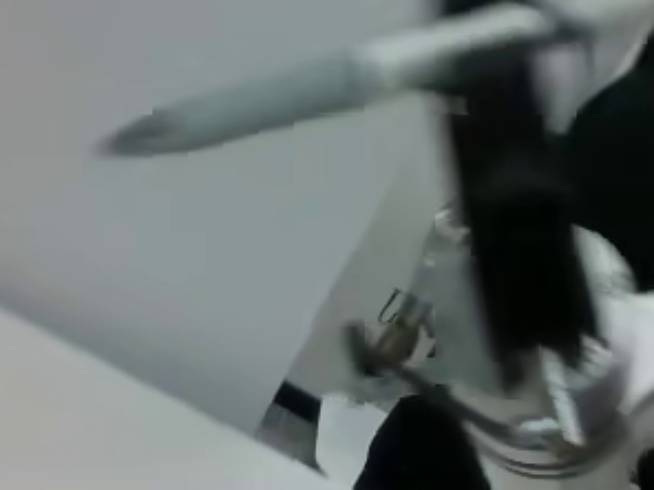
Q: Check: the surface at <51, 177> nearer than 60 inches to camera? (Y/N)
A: Y
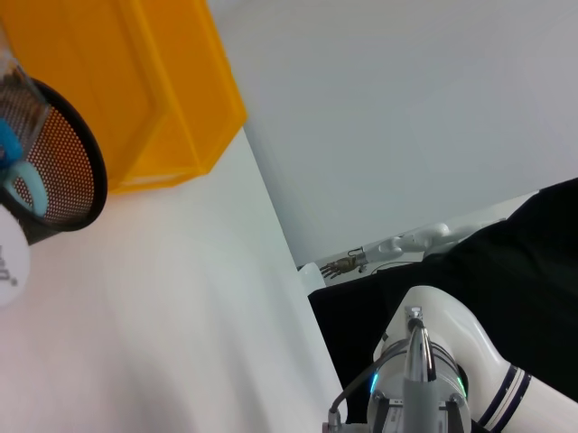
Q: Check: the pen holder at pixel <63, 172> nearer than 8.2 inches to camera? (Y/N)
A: N
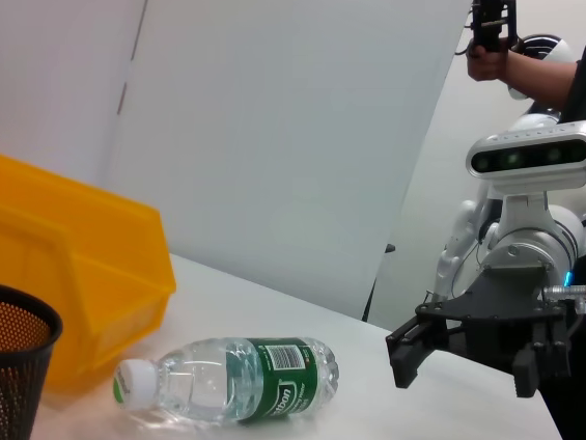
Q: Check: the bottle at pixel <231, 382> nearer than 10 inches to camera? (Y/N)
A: N
